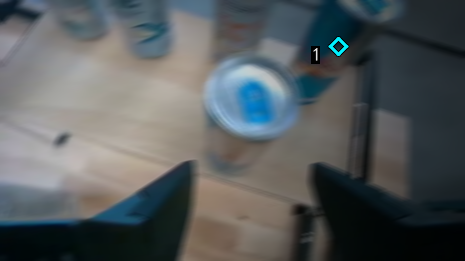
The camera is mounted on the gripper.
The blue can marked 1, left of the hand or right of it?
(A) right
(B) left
A
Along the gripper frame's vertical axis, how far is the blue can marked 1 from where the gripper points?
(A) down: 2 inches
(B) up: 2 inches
B
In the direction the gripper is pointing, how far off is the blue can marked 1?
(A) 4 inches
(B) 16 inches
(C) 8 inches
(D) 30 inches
A
